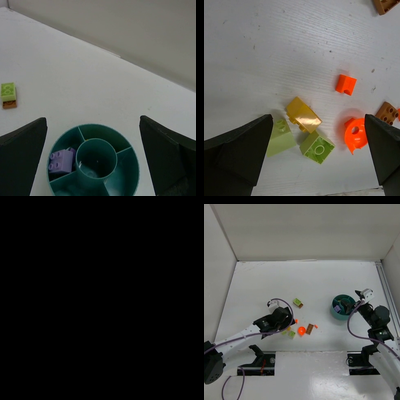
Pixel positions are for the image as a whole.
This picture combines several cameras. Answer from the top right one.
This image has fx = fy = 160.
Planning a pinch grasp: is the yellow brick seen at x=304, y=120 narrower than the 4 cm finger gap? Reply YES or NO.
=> YES.
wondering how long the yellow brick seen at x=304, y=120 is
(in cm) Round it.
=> 4
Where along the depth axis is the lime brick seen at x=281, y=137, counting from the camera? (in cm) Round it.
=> 16
